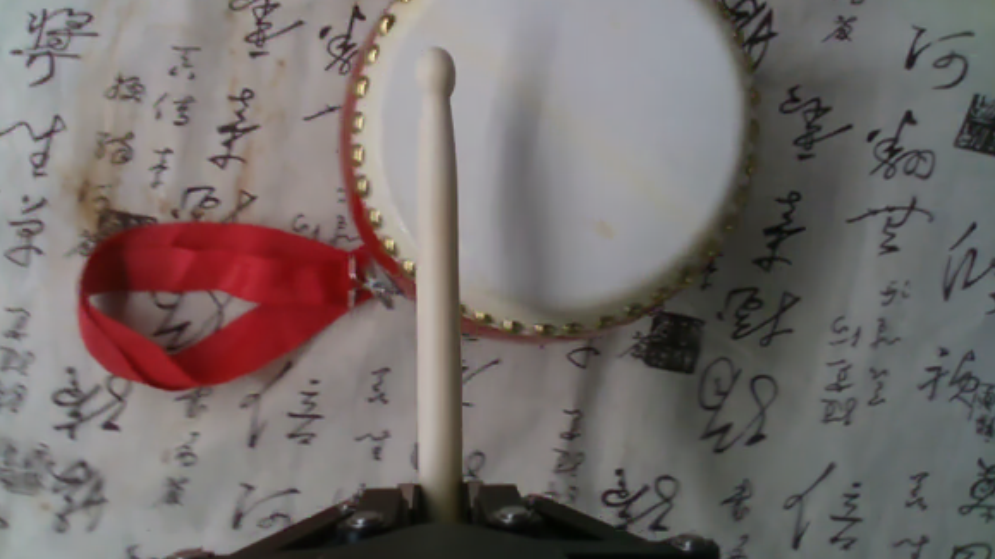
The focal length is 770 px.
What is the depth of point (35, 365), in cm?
41.7
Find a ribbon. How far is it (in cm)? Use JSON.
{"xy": [260, 264], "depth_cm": 40.0}
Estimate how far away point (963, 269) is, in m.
0.42
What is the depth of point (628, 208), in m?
0.30
